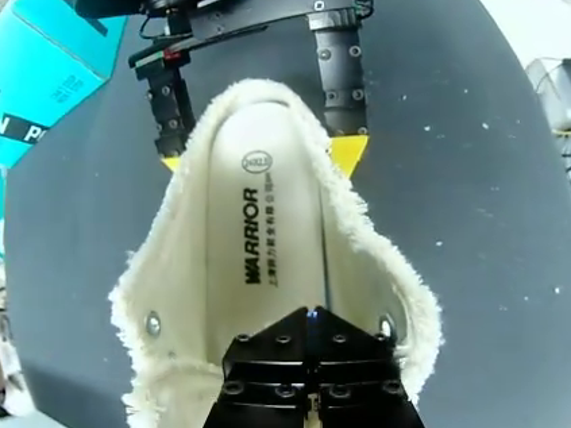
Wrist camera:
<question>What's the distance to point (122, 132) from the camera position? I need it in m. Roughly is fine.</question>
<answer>About 0.21 meters.</answer>
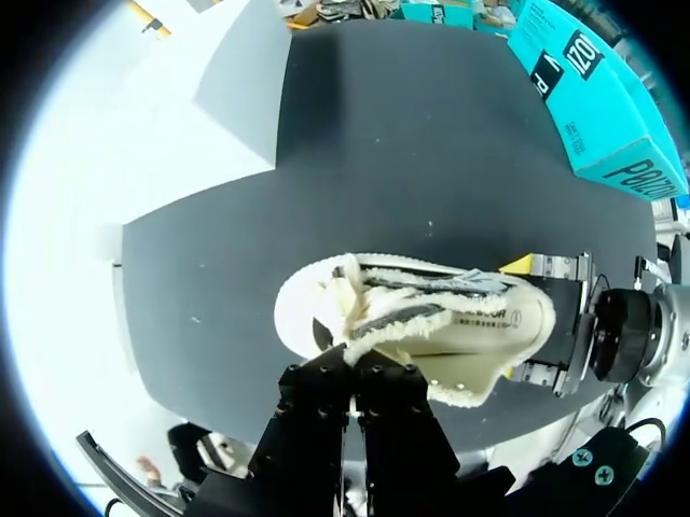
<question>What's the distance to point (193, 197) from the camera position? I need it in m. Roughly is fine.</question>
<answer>About 0.25 meters.</answer>
